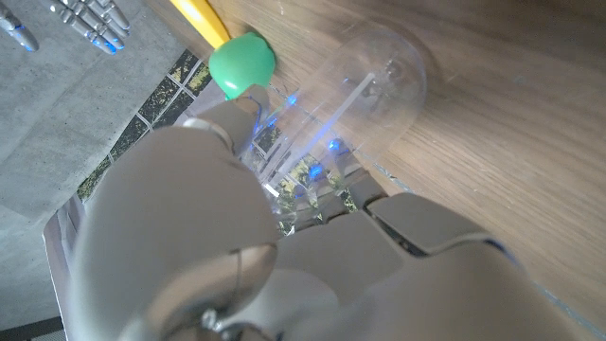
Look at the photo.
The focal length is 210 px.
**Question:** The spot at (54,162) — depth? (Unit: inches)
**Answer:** That's 32.1in.

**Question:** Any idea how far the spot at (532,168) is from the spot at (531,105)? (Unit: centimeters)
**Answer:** ~4.3cm

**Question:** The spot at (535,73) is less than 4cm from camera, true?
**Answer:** no

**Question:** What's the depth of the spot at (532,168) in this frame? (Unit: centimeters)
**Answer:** Roughly 11.9cm from the viewpoint.

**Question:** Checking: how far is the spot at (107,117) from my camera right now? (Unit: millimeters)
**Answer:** It's roughly 853mm from the lens.

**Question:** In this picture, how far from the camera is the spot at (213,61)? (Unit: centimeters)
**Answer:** About 23.7cm from the camera.

